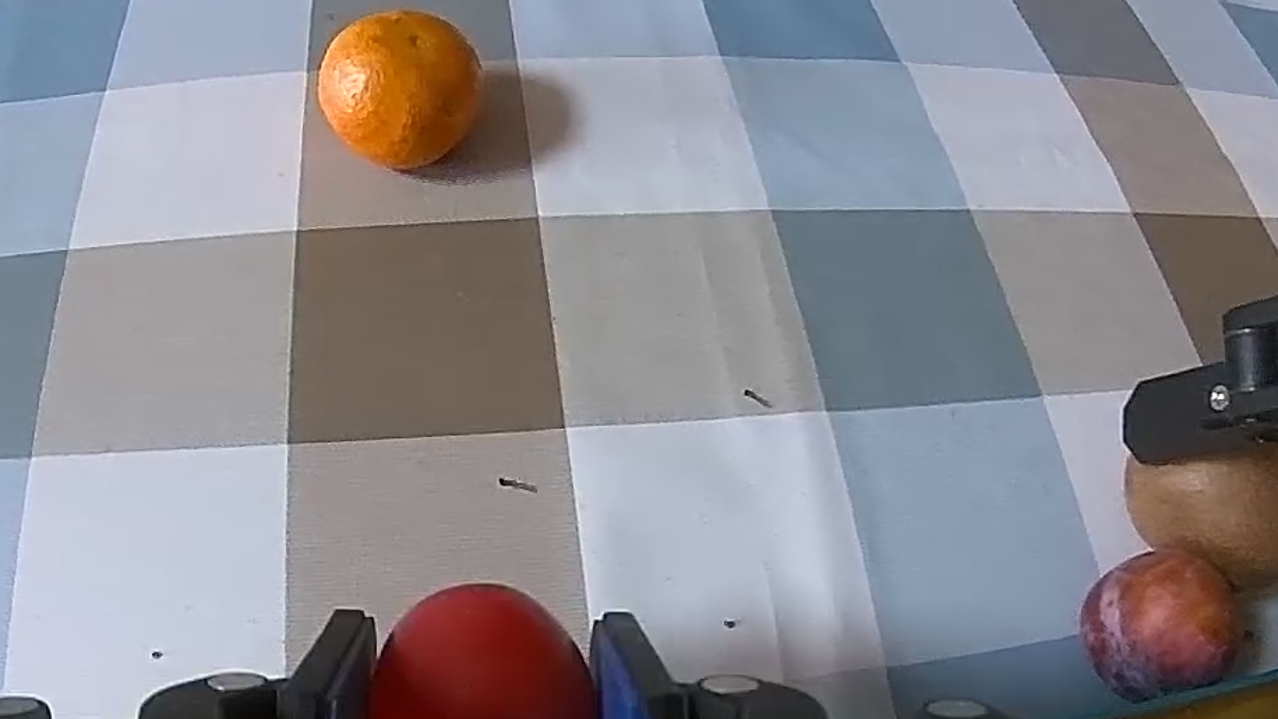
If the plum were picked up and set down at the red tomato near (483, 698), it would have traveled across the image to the left.
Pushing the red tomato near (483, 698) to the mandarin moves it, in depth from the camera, farther
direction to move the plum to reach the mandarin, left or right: left
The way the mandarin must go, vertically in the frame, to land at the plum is down.
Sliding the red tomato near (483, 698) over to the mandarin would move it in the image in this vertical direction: up.
